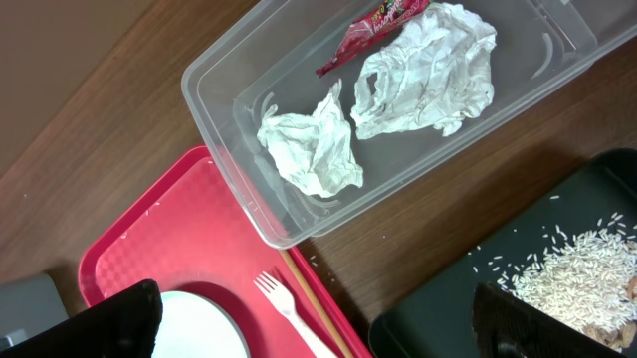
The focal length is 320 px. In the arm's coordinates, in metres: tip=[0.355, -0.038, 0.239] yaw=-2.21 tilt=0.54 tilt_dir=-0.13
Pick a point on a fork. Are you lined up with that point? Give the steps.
Fork: pixel (275, 291)
Going straight down, the gripper lands at: (384, 221)
Offset right in the image ≈ -0.120 m
Offset up in the image ≈ -0.083 m
Image right, in the arm's axes = (cos(yaw), sin(yaw)) = (cos(-2.21), sin(-2.21)) = (-0.597, -0.803)
Image up, in the arm's axes = (-sin(yaw), cos(yaw)) = (0.803, -0.597)
Move = offset right * image right + offset up * image up = -0.120 * (-0.597, -0.803) + (-0.083) * (0.803, -0.597) = (0.005, 0.146) m
Goal = tip + move = (0.355, -0.038) + (0.005, 0.146) = (0.360, 0.108) m
Distance to move = sqrt(0.005^2 + 0.146^2) = 0.146 m
Lined up (within 0.02 m)? 0.146 >= 0.02, so no
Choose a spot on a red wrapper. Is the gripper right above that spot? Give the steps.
Red wrapper: pixel (372, 26)
Going straight down, the gripper lands at: (384, 221)
Offset right in the image ≈ -0.009 m
Offset up in the image ≈ 0.193 m
Image right, in the arm's axes = (cos(yaw), sin(yaw)) = (cos(-2.21), sin(-2.21)) = (-0.597, -0.803)
Image up, in the arm's axes = (-sin(yaw), cos(yaw)) = (0.803, -0.597)
Move = offset right * image right + offset up * image up = -0.009 * (-0.597, -0.803) + 0.193 * (0.803, -0.597) = (0.160, -0.108) m
Goal = tip + move = (0.355, -0.038) + (0.160, -0.108) = (0.515, -0.146) m
Distance to move = sqrt(0.160^2 + (-0.108)^2) = 0.193 m
Lined up (within 0.02 m)? 0.193 >= 0.02, so no
